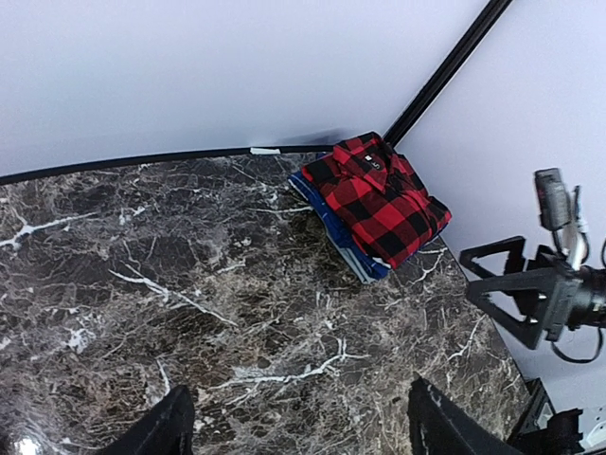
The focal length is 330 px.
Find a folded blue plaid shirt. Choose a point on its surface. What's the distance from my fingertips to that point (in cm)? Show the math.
Where the fingertips would meet: pixel (302, 400), depth ≈ 9.2 cm
Folded blue plaid shirt: pixel (339, 235), depth ≈ 50.9 cm
Ahead = object depth - fingertip depth = 50.9 - 9.2 = 41.7 cm
Right of the fingertips ≈ 6.8 cm
Down from the fingertips ≈ -4.3 cm
Straight-line distance = √(ahead² + right² + down²) = √(41.7² + 6.8² + (-4.3)²) = 42.5 cm
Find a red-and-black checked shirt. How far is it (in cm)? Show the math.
Position in the image: (379, 201)
Edge pixels: (336, 146), (419, 248)
Span in pixels = √((419 - 336)² + (248 - 146)²) = 132 px
Physical span ≈ 21.7 cm
Depth = focal length × physical span / span in pixels = 330 × 21.7 / 132 = 54.2 cm
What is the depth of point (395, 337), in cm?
47.3
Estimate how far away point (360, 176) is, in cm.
52.1
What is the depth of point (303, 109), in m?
0.589
